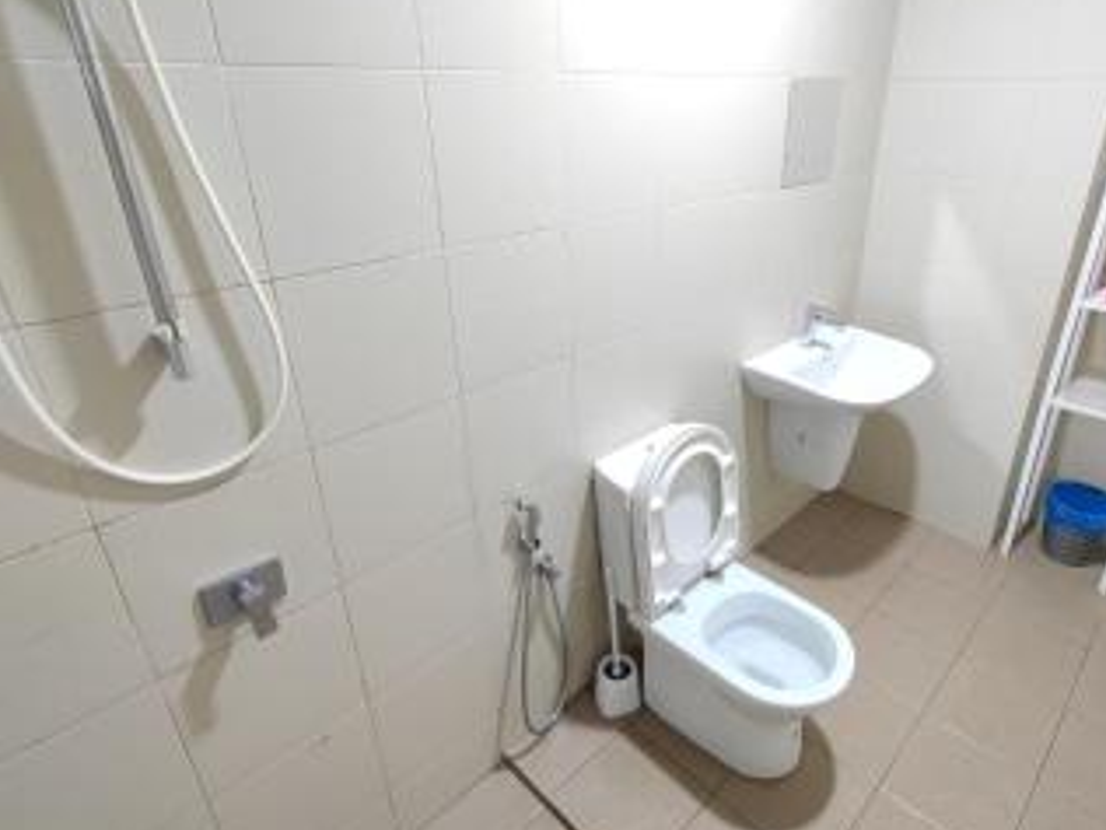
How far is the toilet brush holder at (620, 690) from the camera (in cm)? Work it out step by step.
Edges: (617, 652), (617, 720)
True span ~ 17.6 cm
Apparent span = 720 - 652 = 68 px
Focal length ~ 690 px
Depth = focal length * true span / apparent span = 690 * 17.6 / 68 = 178.6 cm
